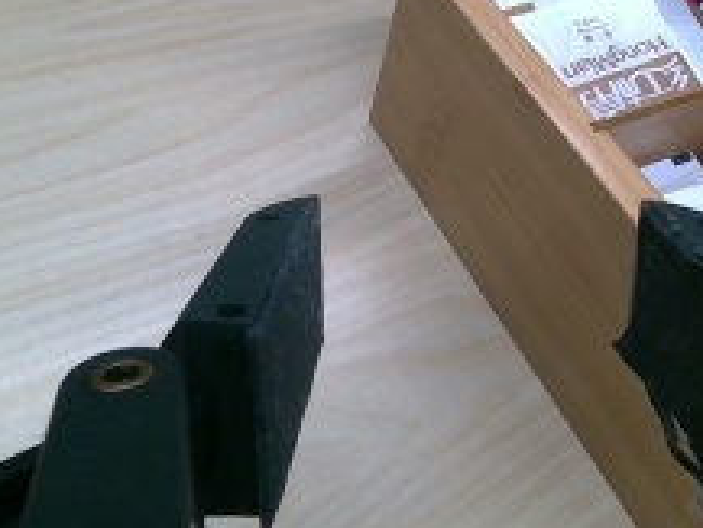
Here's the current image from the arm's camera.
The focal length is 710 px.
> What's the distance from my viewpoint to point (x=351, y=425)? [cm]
19.9
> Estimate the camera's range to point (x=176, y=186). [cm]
23.5
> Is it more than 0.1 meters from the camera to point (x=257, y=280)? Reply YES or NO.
NO
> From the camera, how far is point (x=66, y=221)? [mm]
223
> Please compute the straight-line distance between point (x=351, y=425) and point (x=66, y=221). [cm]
10.7
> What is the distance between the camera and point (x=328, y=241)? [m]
0.231
